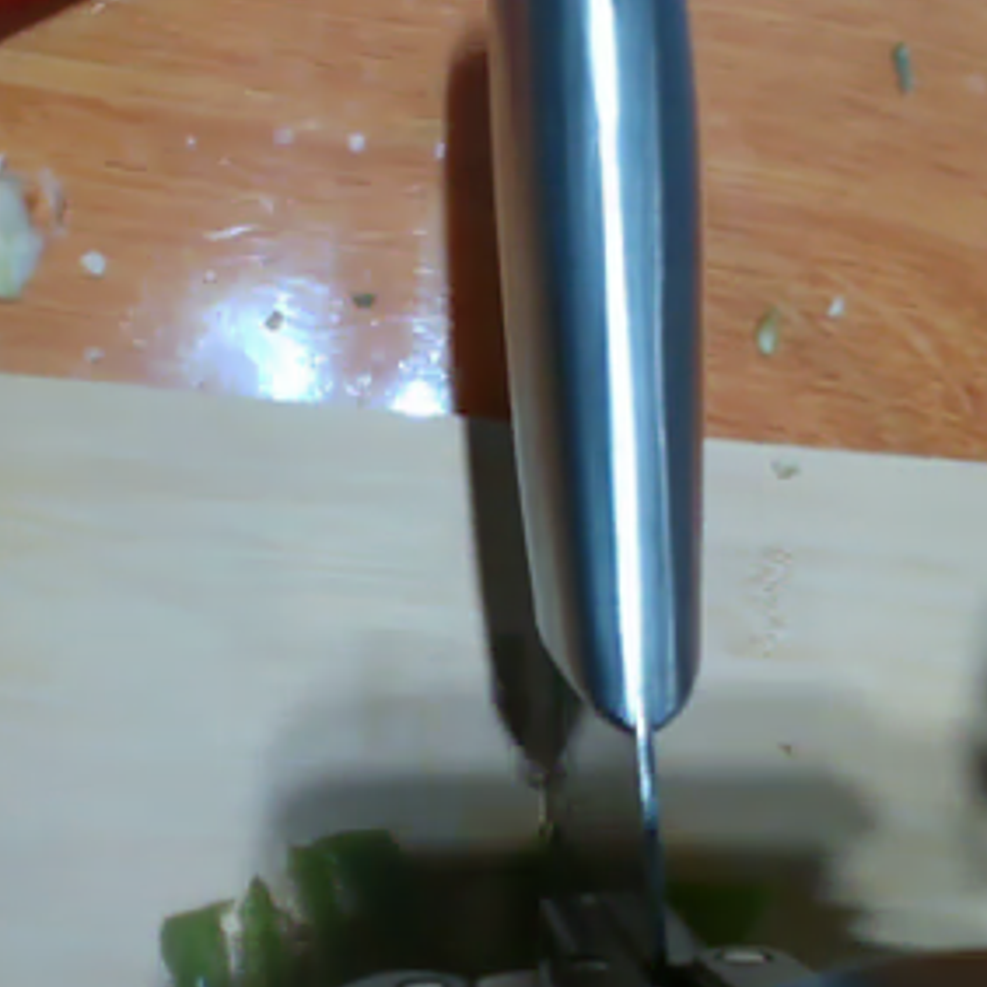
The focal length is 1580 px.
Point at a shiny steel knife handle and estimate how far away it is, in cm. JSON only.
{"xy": [600, 211], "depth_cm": 17.4}
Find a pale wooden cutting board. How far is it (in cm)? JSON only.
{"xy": [85, 649], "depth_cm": 25.9}
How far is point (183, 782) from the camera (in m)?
0.258
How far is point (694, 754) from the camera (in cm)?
26.0
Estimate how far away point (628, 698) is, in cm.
17.7
